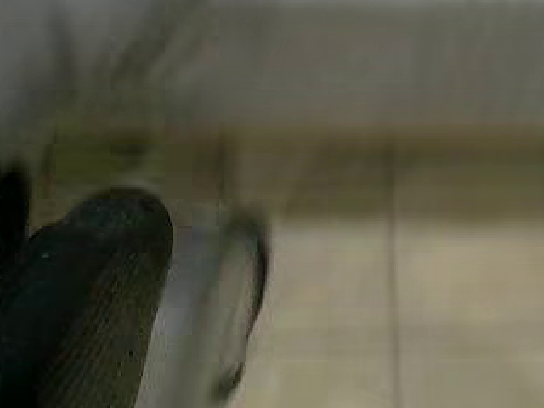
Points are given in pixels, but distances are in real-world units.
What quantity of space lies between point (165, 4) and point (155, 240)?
0.259m

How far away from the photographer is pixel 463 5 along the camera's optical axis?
351 mm

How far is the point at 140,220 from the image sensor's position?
0.302 ft

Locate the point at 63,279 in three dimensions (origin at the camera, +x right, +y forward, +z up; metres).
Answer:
(-0.021, 0.072, -0.008)

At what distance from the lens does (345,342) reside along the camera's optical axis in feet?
2.412

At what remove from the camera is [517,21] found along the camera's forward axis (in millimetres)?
367

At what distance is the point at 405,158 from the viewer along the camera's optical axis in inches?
30.26

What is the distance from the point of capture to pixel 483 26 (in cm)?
37.3

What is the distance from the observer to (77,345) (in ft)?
0.229

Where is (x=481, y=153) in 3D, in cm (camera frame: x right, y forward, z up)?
(24.1, 77.3, 5.7)

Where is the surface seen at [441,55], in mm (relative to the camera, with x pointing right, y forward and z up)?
(103, 410, 91)

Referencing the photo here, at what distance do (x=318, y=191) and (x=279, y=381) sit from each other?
0.206 meters

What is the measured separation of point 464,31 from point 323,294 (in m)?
0.418

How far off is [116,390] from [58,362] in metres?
0.018

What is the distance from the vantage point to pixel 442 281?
0.752 metres

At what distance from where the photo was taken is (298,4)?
346 mm

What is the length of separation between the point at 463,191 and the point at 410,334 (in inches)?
6.70

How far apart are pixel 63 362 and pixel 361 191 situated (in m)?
0.706
